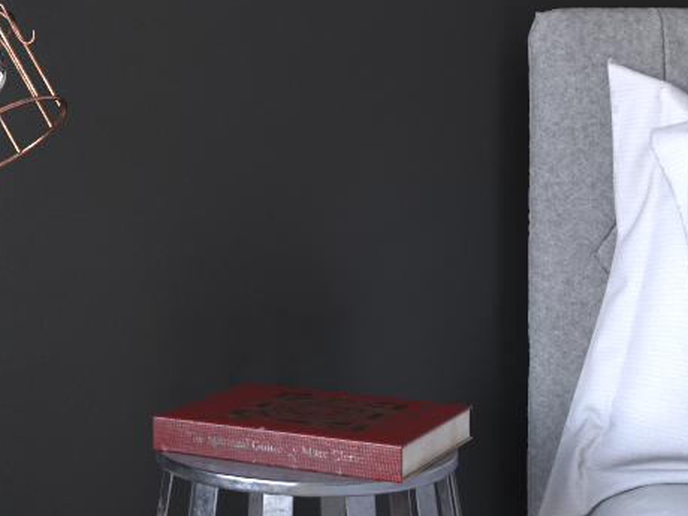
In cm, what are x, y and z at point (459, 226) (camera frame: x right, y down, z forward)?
(20, -6, 239)

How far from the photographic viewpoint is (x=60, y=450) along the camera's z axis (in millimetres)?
2340

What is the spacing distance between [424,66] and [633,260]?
1.66 ft

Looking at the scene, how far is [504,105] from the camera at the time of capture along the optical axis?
7.82 ft

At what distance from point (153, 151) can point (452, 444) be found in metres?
0.82

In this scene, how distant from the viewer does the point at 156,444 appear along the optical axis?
1751 mm

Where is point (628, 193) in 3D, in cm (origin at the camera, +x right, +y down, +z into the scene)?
(45, -10, 219)

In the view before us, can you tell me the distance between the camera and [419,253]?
2387 mm

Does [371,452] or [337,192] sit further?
[337,192]

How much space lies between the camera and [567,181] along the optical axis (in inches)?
88.4

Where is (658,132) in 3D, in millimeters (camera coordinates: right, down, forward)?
(483, -196, 2117)

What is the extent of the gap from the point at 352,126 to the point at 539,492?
2.28ft

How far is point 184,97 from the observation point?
231cm

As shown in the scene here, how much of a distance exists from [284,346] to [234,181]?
305 mm

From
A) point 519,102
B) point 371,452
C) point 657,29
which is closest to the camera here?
point 371,452

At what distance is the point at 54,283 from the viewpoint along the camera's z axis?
2313 mm

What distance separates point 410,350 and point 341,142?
1.27 feet

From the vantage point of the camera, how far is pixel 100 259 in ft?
7.60

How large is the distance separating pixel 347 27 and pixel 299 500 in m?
0.84

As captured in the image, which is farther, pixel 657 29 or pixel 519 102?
pixel 519 102

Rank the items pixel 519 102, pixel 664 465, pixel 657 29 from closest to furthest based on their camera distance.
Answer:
pixel 664 465 → pixel 657 29 → pixel 519 102

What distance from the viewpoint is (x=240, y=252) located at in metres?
2.35
